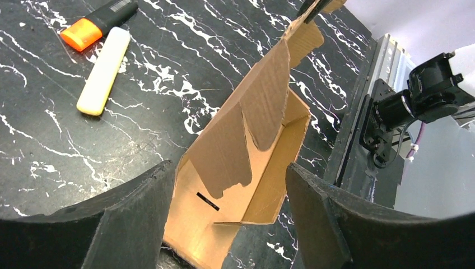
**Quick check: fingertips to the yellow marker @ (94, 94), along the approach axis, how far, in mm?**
110 mm.

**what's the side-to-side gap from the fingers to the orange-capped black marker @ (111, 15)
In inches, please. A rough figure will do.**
Left: 6 in.

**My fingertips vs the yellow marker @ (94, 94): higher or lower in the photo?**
Lower.

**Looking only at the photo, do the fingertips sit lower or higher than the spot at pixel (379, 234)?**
Higher.

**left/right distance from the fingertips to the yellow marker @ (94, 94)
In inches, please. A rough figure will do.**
Left: 6 in.

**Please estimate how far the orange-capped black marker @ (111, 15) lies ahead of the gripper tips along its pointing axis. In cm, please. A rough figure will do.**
22 cm.

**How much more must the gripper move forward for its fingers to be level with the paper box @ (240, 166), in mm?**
7 mm.

